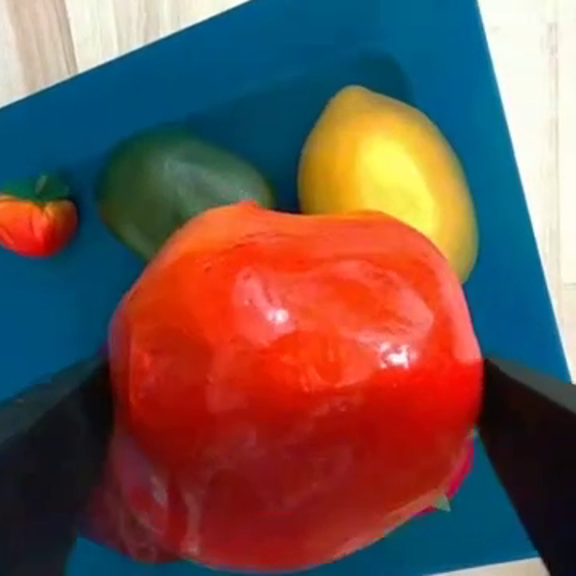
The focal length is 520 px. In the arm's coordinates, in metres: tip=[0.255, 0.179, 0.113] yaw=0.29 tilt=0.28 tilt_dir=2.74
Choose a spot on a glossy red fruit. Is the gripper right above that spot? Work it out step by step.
Glossy red fruit: pixel (295, 384)
Where the gripper would land: (305, 376)
Gap right in the image: about 0.001 m
Gap up in the image: about 0.007 m
Image right, in the arm's axes = (cos(yaw), sin(yaw)) = (cos(0.29), sin(0.29)) = (0.958, 0.286)
Image up, in the arm's axes = (-sin(yaw), cos(yaw)) = (-0.286, 0.958)
Move = gap right * image right + gap up * image up = 0.001 * (0.958, 0.286) + 0.007 * (-0.286, 0.958) = (-0.001, 0.007) m
New position = tip + move = (0.255, 0.179) + (-0.001, 0.007) = (0.254, 0.186) m
Length of the move = sqrt((-0.001)^2 + 0.007^2) = 0.007 m
Lined up (within 0.02 m)? 0.007 < 0.02, so yes
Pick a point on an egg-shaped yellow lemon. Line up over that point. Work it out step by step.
Egg-shaped yellow lemon: pixel (388, 168)
Where the gripper would land: (305, 376)
Gap right in the image: about 0.017 m
Gap up in the image: about 0.045 m
Image right, in the arm's axes = (cos(yaw), sin(yaw)) = (cos(0.29), sin(0.29)) = (0.958, 0.286)
Image up, in the arm's axes = (-sin(yaw), cos(yaw)) = (-0.286, 0.958)
Move = gap right * image right + gap up * image up = 0.017 * (0.958, 0.286) + 0.045 * (-0.286, 0.958) = (0.003, 0.048) m
New position = tip + move = (0.255, 0.179) + (0.003, 0.048) = (0.258, 0.227) m
Length of the move = sqrt(0.003^2 + 0.048^2) = 0.048 m
Lined up before the move (within 0.02 m)? 0.048 >= 0.02, so no
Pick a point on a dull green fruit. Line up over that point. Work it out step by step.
Dull green fruit: pixel (172, 183)
Where the gripper would land: (305, 376)
Gap right in the image: about -0.054 m
Gap up in the image: about 0.041 m
Image right, in the arm's axes = (cos(yaw), sin(yaw)) = (cos(0.29), sin(0.29)) = (0.958, 0.286)
Image up, in the arm's axes = (-sin(yaw), cos(yaw)) = (-0.286, 0.958)
Move = gap right * image right + gap up * image up = -0.054 * (0.958, 0.286) + 0.041 * (-0.286, 0.958) = (-0.063, 0.024) m
New position = tip + move = (0.255, 0.179) + (-0.063, 0.024) = (0.192, 0.203) m
Length of the move = sqrt((-0.063)^2 + 0.024^2) = 0.067 m
Lined up before the move (within 0.02 m)? 0.067 >= 0.02, so no
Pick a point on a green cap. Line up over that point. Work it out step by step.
Green cap: pixel (36, 188)
Where the gripper would land: (305, 376)
Gap right in the image: about -0.118 m
Gap up in the image: about 0.039 m
Image right, in the arm's axes = (cos(yaw), sin(yaw)) = (cos(0.29), sin(0.29)) = (0.958, 0.286)
Image up, in the arm's axes = (-sin(yaw), cos(yaw)) = (-0.286, 0.958)
Move = gap right * image right + gap up * image up = -0.118 * (0.958, 0.286) + 0.039 * (-0.286, 0.958) = (-0.124, 0.004) m
New position = tip + move = (0.255, 0.179) + (-0.124, 0.004) = (0.131, 0.183) m
Length of the move = sqrt((-0.124)^2 + 0.004^2) = 0.124 m
Lined up before the move (within 0.02 m)? 0.124 >= 0.02, so no
